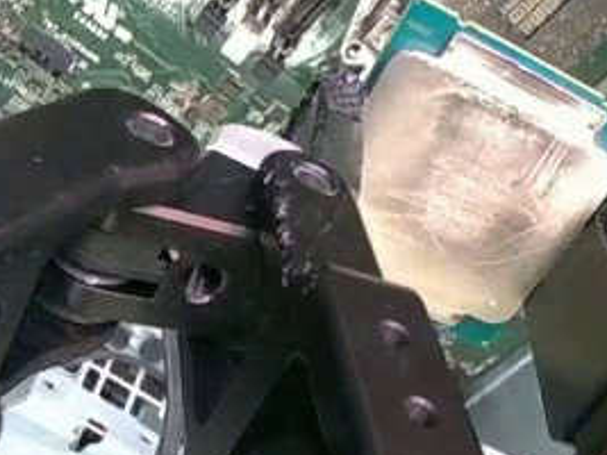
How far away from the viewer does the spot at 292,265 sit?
Approx. 9.7 centimetres

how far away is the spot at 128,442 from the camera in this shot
Approx. 26.2 centimetres

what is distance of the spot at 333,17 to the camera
Approx. 26.6 centimetres

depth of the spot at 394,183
Approx. 14.5 centimetres

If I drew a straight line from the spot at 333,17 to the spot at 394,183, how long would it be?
Approx. 13.3 centimetres

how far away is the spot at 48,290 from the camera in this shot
Approx. 10.1 centimetres

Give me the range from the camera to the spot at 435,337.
Approx. 8.9 centimetres

